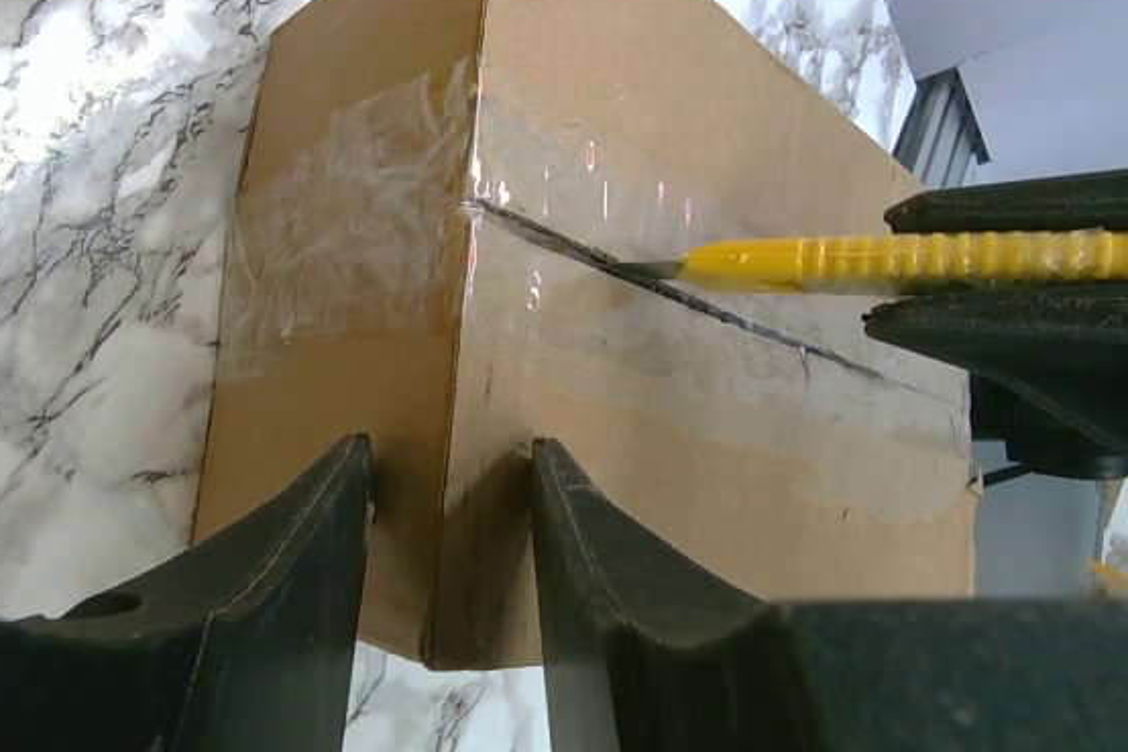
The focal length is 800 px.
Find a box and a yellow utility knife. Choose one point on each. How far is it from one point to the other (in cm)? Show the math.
Box: at (514, 104), depth ≈ 15.3 cm
Yellow utility knife: at (827, 263), depth ≈ 14.8 cm
Offset in the image plane ≈ 6.6 cm
Depth offset = 15.3 − 14.8 = 0.5 cm
Distance = √(offset in the image plane² + depth offset²) = √(6.6² + 0.5²) = 6.6 cm
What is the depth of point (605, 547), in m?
0.091
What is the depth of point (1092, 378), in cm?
14.3
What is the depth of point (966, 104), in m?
0.670
